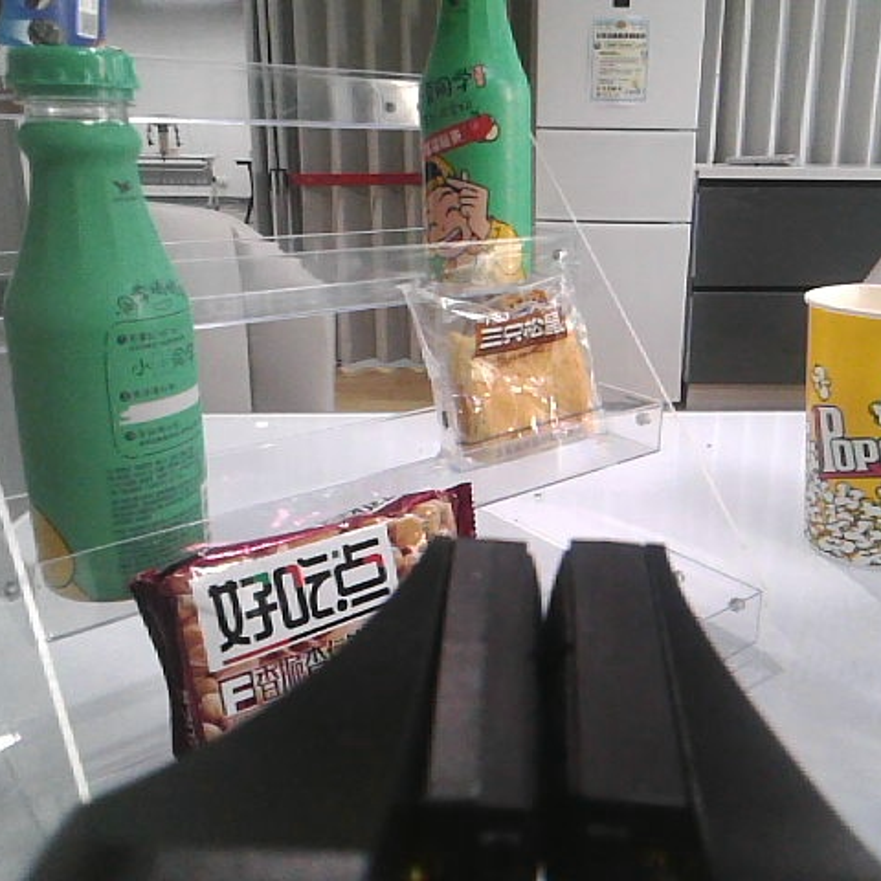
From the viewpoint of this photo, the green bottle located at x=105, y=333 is 33 cm away.
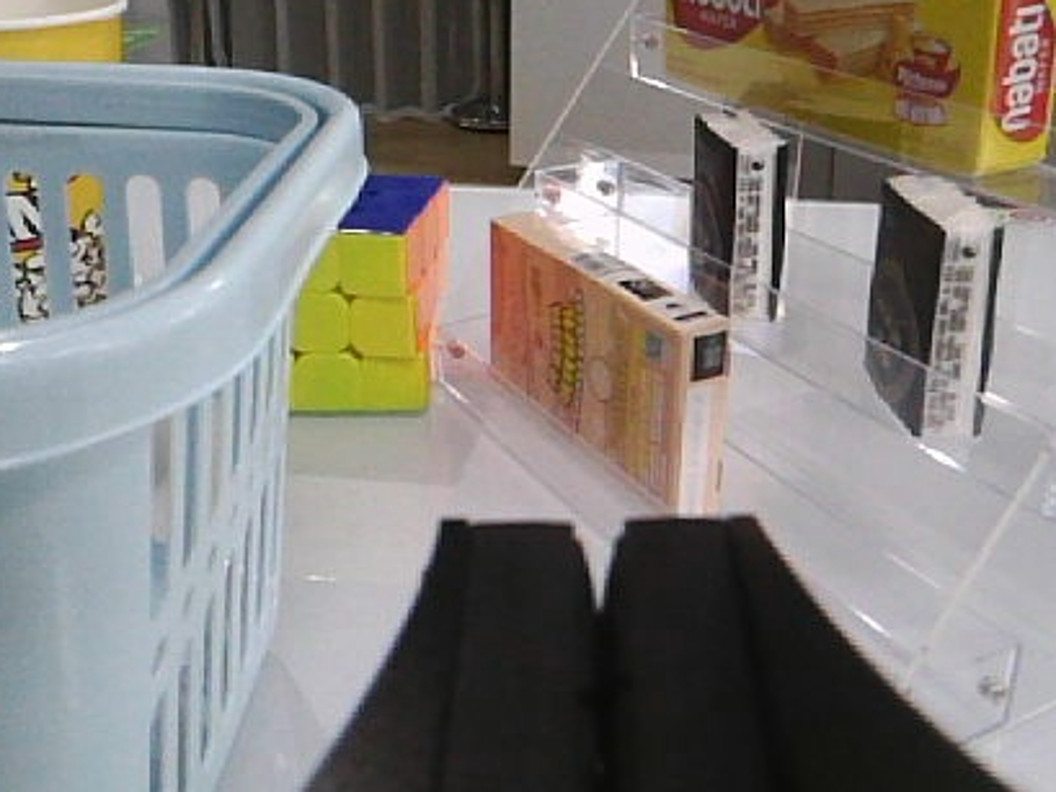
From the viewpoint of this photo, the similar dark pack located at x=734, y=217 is 49 cm away.
